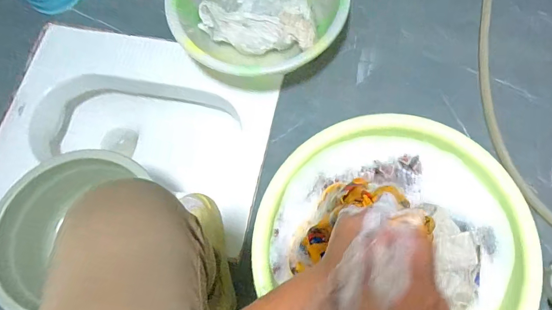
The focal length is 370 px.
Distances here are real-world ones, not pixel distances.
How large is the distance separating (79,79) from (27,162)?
9.32 inches

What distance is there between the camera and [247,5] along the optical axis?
83.0 cm

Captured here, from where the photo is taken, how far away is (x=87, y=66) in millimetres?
1006

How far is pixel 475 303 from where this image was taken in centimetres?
51.0

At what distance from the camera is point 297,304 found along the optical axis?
0.919ft

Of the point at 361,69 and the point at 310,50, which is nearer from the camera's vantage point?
the point at 310,50

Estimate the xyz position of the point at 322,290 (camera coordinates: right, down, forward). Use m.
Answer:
(0.037, 0.104, 0.281)

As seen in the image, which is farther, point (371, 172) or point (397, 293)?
point (371, 172)

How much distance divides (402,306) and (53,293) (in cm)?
25.1

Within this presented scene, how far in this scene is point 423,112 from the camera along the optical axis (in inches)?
29.41

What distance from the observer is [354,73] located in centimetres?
80.5

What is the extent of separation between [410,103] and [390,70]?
99mm

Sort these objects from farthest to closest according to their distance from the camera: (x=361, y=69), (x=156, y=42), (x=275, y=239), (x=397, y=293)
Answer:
(x=156, y=42) → (x=361, y=69) → (x=275, y=239) → (x=397, y=293)

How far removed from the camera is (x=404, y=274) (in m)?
0.26

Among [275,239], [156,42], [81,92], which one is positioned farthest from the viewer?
[156,42]

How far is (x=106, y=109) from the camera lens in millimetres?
1092

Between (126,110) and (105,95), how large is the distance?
0.08m

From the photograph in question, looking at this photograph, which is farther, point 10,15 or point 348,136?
point 10,15

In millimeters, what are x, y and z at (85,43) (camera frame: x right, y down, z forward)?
(-467, -280, 996)

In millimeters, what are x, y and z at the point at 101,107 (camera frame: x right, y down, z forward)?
(-464, -128, 1076)

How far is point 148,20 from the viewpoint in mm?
1083

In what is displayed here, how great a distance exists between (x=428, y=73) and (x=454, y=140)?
29.6 centimetres

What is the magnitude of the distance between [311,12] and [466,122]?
0.41 m
